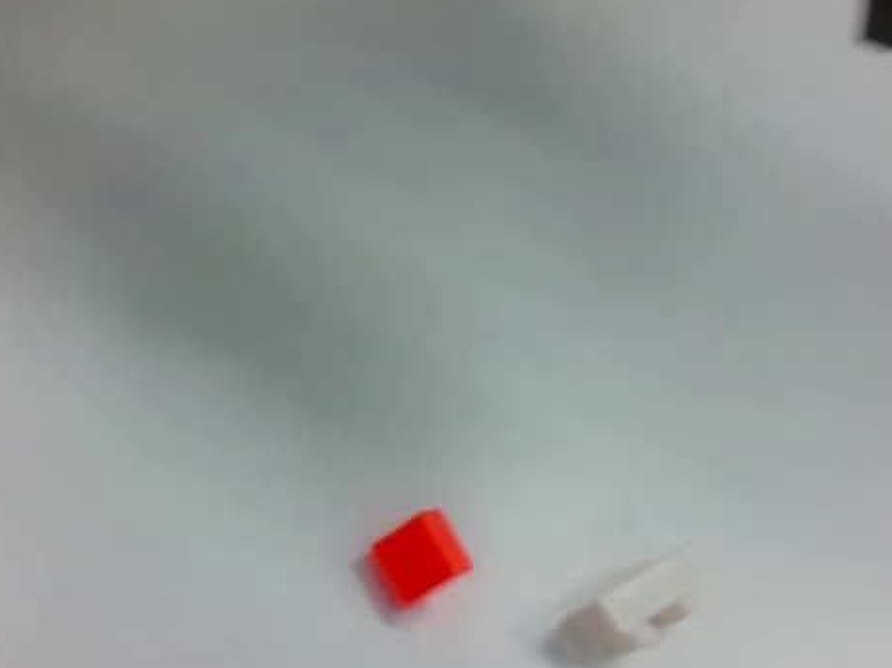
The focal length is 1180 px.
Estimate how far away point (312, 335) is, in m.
0.280
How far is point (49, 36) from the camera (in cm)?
29.5
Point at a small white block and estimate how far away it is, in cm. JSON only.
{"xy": [628, 620], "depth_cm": 25.5}
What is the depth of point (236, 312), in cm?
27.6
